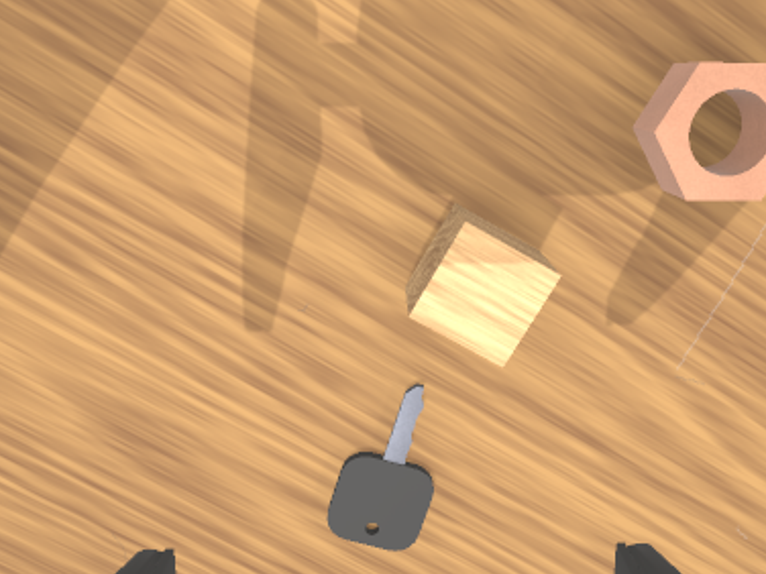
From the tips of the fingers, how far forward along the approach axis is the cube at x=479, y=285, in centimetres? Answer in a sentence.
For the fingertips to be even with the cube at x=479, y=285, the arm must advance 4.1 centimetres.
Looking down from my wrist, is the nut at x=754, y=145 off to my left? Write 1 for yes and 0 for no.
0
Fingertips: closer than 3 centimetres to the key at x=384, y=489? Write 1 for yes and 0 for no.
0
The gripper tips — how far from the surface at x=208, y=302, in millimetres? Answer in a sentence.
From the end effector fingertips to the surface at x=208, y=302 it is 90 millimetres.
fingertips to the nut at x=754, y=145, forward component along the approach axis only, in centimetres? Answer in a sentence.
The approach depth from the fingertips to the nut at x=754, y=145 is about 5.7 centimetres.
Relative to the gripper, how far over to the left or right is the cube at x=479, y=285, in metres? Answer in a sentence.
The arm's lateral step to align the jaws with the cube at x=479, y=285 is 0.020 metres to the right.
